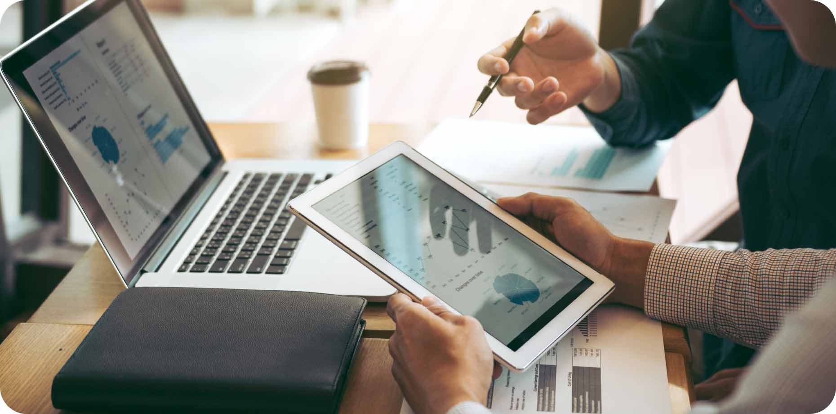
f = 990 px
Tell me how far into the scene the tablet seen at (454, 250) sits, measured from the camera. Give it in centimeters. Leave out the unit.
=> 78.0
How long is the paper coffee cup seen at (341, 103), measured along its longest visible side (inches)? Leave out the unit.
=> 3.7
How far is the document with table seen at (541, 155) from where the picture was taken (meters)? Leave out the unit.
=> 1.036
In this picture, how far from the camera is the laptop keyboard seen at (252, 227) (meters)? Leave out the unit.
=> 0.888
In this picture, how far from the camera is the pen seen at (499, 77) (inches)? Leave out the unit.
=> 36.8
